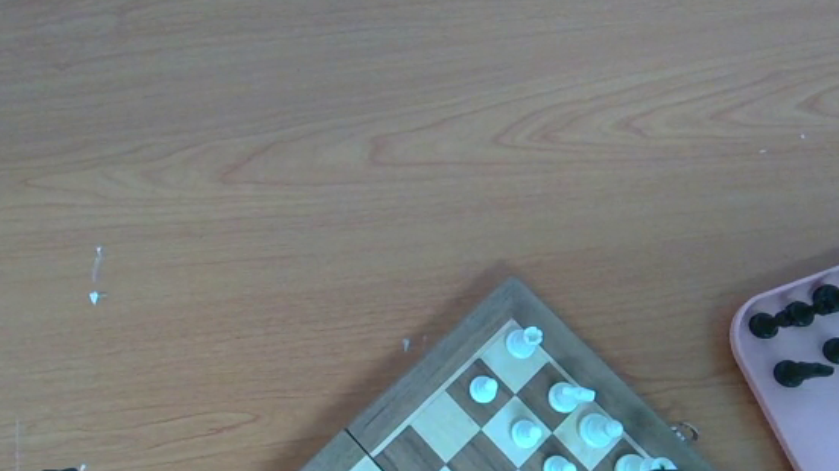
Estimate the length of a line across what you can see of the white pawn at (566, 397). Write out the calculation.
Actual size ~ 2.2 cm
Edges: (548, 394), (585, 402)
Size in pixels = sqrt((585 - 548)**2 + (402 - 394)**2) = 38 px
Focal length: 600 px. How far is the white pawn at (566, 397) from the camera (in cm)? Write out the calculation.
Depth = focal length * actual size / size in pixels = 600 * 2.2 / 38 = 34.7 cm
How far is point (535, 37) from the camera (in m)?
0.458
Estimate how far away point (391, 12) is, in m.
0.459
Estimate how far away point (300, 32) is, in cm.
45.1
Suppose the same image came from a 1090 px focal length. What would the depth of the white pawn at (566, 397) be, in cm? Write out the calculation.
Depth = focal length * actual size / size in pixels = 1090 * 2.2 / 38 = 63.1 cm
